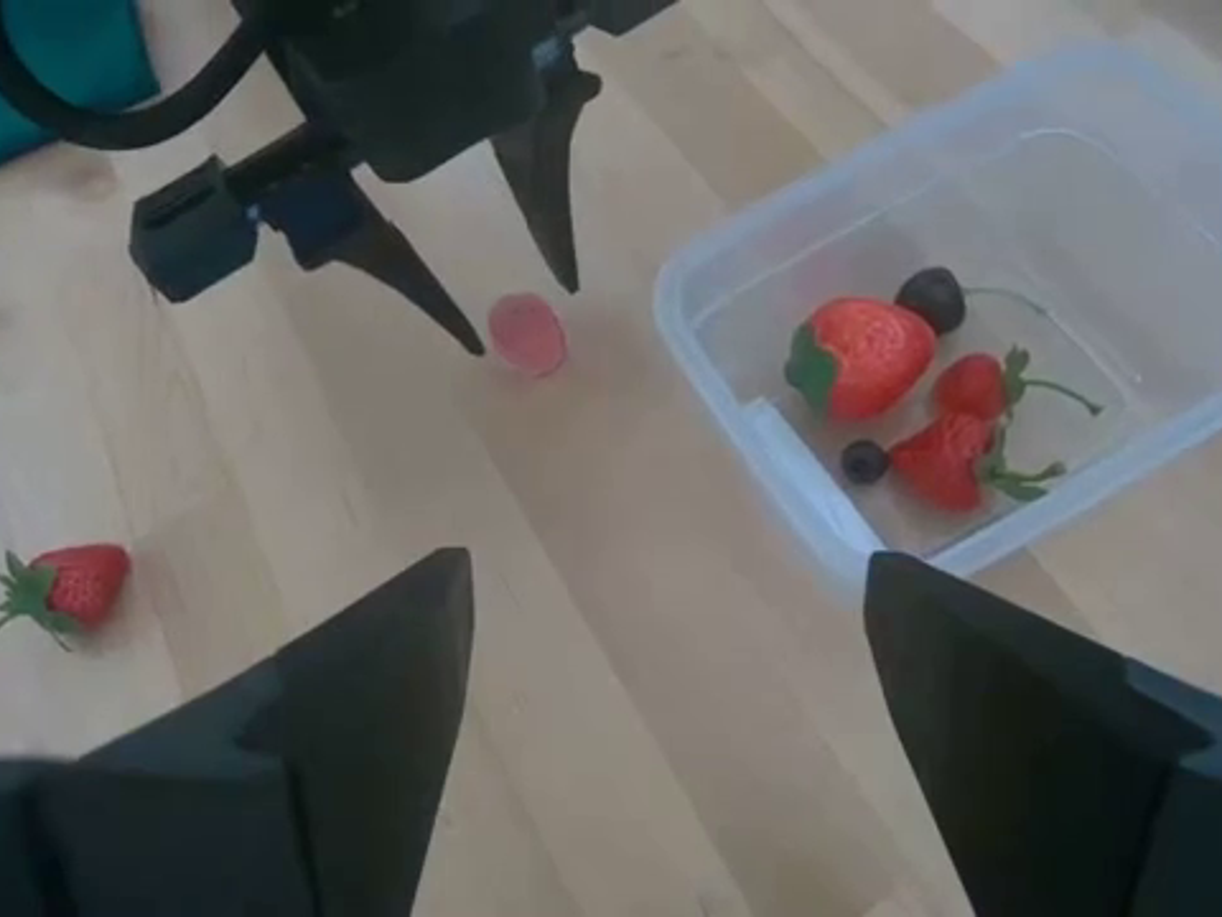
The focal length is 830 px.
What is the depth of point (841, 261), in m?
0.29
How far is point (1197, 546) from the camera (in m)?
0.28
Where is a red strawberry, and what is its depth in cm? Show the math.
Location: (950, 457)
Edges: (946, 508), (1001, 425)
Size in pixels = √((1001 - 946)² + (508 - 425)²) = 100 px
Actual size ≈ 3.5 cm
Depth = focal length × actual size / size in pixels = 830 × 3.5 / 100 = 29.1 cm
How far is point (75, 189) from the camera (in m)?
0.42
